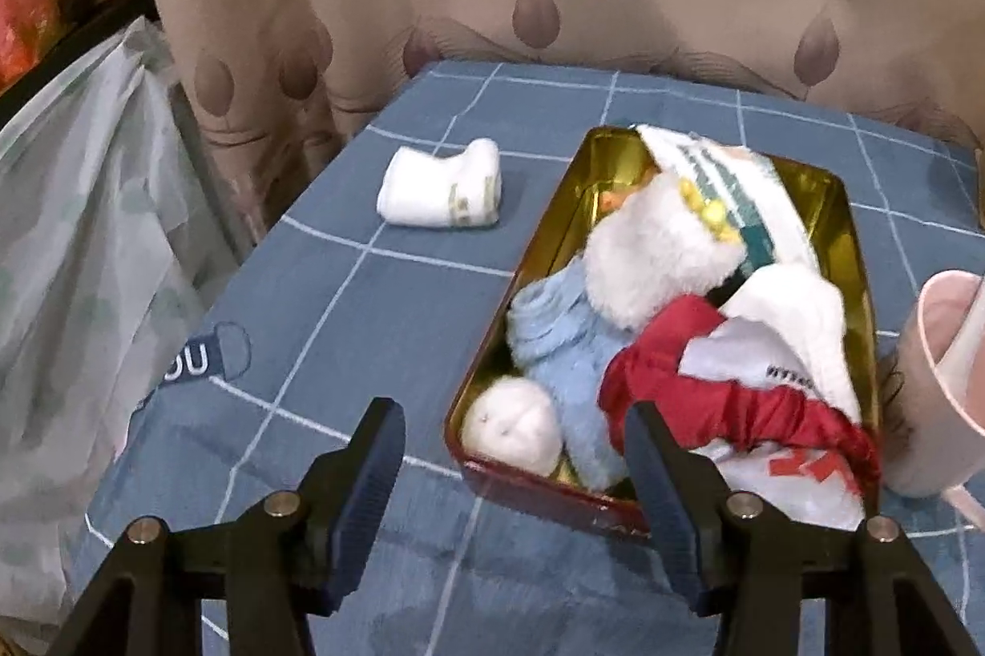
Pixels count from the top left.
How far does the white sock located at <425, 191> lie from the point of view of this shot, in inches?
The camera is 12.5 inches from the white sock located at <425, 191>.

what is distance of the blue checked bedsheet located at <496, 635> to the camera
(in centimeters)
About 16.0 centimeters.

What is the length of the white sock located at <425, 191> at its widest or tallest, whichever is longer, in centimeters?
Roughly 8.2 centimeters.

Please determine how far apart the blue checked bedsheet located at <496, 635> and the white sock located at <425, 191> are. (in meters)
Just about 0.260 meters.

